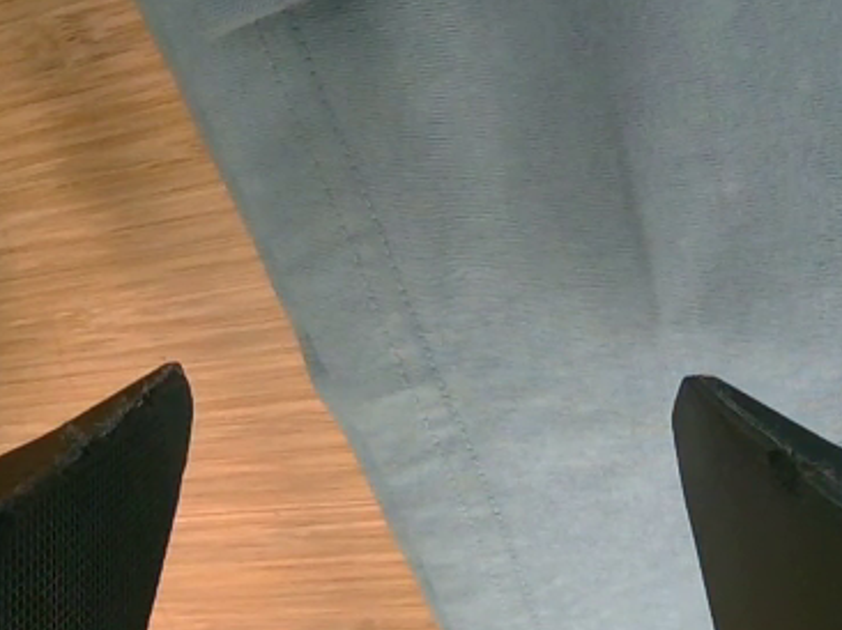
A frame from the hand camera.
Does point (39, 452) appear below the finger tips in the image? yes
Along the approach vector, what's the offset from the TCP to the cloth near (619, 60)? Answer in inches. 1.5 in
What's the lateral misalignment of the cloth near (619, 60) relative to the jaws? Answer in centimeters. 2.9 cm to the right
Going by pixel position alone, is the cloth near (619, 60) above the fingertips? yes
